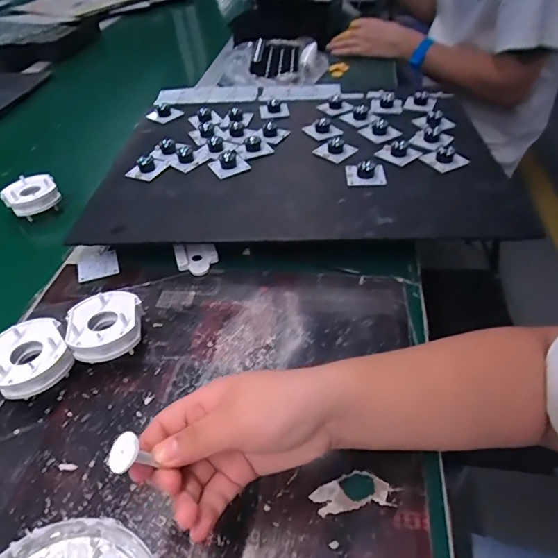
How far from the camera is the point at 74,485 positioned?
0.32m

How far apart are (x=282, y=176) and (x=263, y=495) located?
36.0 cm

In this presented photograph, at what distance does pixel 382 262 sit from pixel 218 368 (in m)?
0.20

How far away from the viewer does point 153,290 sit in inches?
18.24

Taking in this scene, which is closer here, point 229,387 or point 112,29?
point 229,387

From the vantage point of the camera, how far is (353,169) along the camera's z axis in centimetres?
53.2

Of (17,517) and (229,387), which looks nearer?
(229,387)

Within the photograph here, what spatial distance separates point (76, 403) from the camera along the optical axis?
0.37 metres

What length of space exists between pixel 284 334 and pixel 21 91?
0.86m

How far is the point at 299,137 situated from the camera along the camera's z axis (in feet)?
2.05

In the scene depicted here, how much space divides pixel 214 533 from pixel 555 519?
64.3cm

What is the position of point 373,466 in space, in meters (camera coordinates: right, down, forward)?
(0.067, 0.132, 0.313)

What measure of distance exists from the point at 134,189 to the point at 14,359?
24.6 centimetres

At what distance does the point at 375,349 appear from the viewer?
0.39m

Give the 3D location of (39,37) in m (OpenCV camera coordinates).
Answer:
(-0.624, -0.628, 1.156)

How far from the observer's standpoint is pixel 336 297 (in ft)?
1.43

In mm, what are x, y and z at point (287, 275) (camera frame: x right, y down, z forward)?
(9, -4, 468)

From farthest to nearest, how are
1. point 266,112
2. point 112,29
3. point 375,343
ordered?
point 112,29 > point 266,112 > point 375,343

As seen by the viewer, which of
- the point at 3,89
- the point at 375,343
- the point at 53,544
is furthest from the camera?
the point at 3,89

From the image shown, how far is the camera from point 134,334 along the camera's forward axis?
1.264ft

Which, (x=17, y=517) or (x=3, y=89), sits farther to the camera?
(x=3, y=89)

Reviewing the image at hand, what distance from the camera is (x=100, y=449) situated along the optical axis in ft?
1.11

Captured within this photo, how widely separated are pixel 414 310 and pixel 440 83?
0.73m
